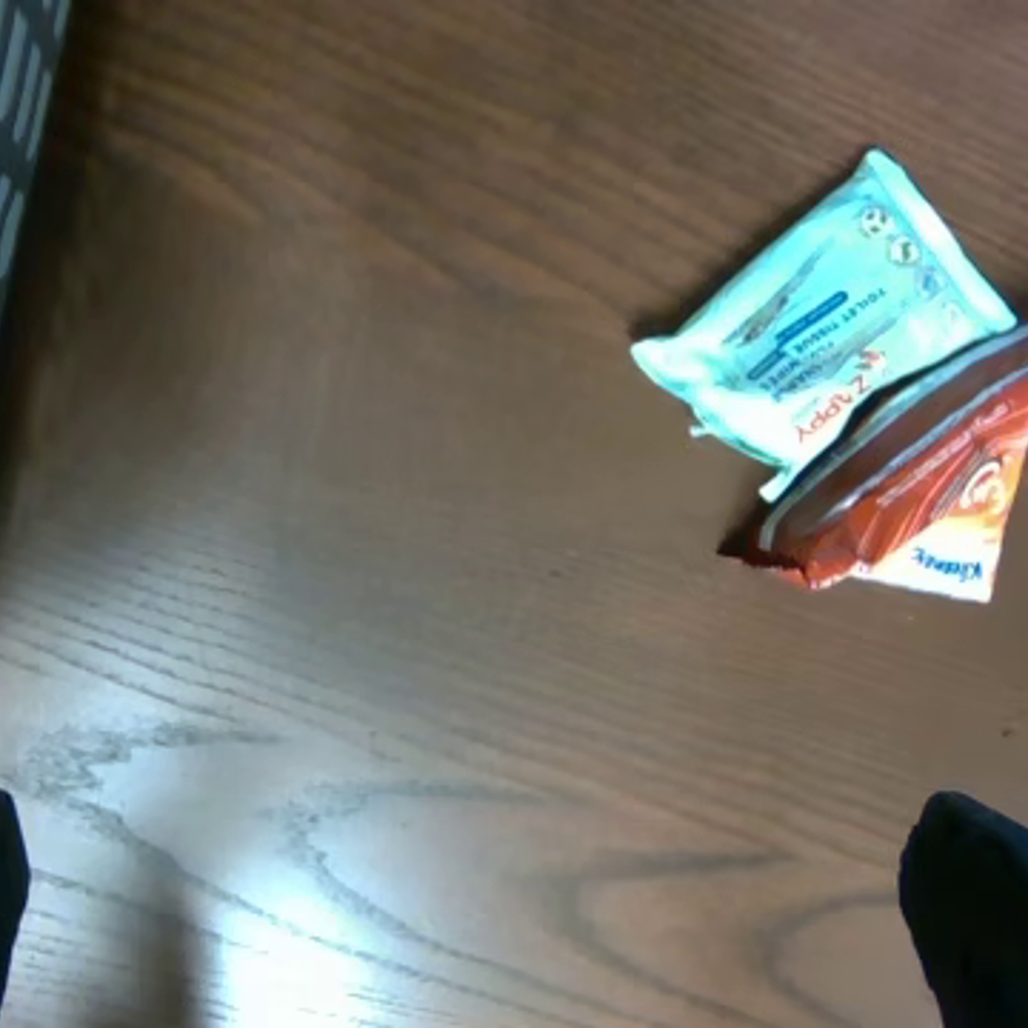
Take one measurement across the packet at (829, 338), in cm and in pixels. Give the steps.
Physical size ~ 6.5 cm
Endpoints: (759, 254), (872, 390)
Size in pixels = sqrt((872 - 759)**2 + (390 - 254)**2) = 177 px
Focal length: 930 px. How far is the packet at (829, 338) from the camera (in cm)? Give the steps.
Distance = focal length * physical size / size in pixels = 930 * 6.5 / 177 = 34.2 cm
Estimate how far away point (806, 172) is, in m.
0.360
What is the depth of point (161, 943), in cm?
35.7
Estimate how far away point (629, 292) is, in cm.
35.5
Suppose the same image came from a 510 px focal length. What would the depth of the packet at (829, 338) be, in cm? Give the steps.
Distance = focal length * physical size / size in pixels = 510 * 6.5 / 177 = 18.7 cm
